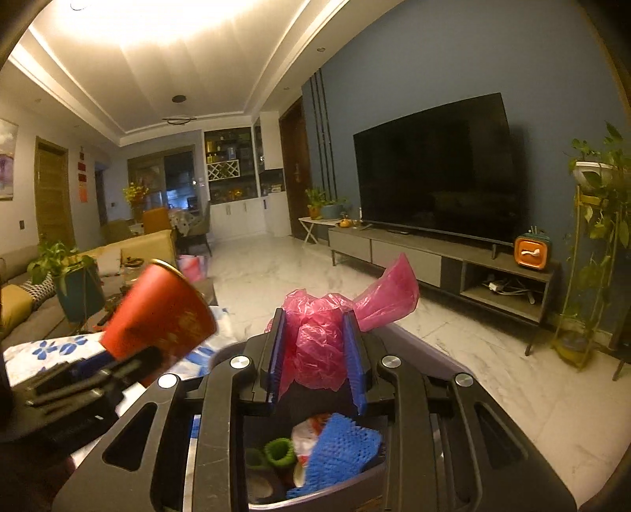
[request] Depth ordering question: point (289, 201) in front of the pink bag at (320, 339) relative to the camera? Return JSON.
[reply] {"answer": false}
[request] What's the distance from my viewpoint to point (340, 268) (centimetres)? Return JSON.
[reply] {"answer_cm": 231.2}
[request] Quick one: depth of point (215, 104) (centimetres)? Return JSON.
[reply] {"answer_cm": 340.8}
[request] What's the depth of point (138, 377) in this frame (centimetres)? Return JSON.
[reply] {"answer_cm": 9.8}
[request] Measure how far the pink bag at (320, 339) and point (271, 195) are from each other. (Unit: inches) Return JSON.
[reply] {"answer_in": 178.7}
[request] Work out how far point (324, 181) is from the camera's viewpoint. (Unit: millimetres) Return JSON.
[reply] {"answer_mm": 3030}
